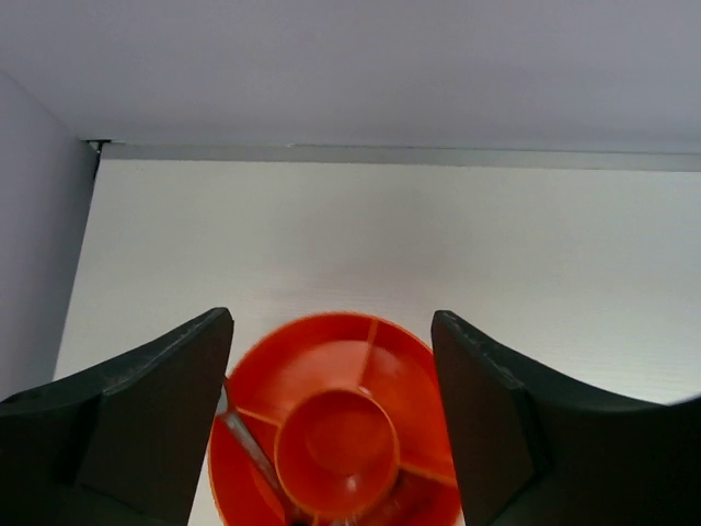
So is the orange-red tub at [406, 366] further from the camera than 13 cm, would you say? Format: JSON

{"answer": true}

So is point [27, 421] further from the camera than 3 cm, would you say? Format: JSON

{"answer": true}

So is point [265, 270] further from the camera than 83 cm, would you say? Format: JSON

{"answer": false}

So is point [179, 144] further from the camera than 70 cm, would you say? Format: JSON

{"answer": false}

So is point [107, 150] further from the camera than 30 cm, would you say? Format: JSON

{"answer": true}

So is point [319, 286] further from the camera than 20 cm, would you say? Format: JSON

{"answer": true}

